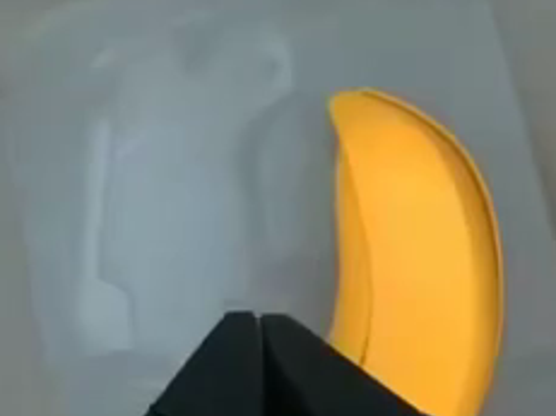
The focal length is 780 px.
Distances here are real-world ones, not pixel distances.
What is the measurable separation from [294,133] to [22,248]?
0.073 meters

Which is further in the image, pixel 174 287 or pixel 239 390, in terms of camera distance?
pixel 174 287

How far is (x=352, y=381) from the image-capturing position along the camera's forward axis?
8.4cm

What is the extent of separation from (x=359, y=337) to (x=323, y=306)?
0.105ft

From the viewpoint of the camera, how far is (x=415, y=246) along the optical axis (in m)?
0.152

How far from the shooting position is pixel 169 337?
0.185m

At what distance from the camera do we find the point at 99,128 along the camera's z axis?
0.191 m

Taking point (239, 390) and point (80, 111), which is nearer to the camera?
point (239, 390)

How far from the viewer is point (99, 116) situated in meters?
0.192

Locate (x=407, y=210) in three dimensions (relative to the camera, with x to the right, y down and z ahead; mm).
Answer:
(25, 1, 154)

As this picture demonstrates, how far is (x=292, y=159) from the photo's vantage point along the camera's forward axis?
7.37 inches

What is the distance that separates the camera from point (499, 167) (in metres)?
0.186

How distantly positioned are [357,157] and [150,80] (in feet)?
0.199

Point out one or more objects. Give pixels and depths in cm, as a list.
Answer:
- banana (407, 270): 15.2 cm

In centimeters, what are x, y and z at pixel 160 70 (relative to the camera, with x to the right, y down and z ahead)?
(-3.0, -3.4, 19.2)

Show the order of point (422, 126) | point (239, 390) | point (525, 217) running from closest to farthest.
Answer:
point (239, 390), point (422, 126), point (525, 217)

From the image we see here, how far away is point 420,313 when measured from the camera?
0.151 meters

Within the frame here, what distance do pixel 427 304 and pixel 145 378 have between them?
72 millimetres
